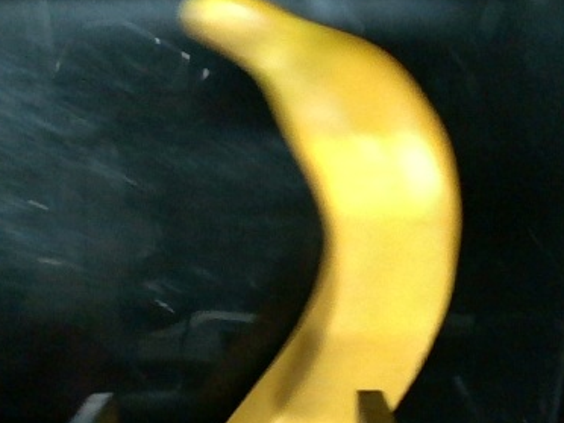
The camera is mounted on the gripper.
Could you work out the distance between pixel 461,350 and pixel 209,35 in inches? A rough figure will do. It's about 6 in.
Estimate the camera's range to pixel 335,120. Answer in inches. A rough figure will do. Somewhere near 6 in.
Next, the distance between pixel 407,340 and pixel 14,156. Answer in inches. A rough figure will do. Somewhere around 5 in.
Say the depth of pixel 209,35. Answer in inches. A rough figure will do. Somewhere near 6 in.
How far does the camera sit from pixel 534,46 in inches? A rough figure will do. Roughly 7 in.
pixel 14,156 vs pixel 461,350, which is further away I'd go with pixel 461,350.
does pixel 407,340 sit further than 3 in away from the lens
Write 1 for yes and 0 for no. 1
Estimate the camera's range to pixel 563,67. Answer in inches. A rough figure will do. It's roughly 7 in from the lens.
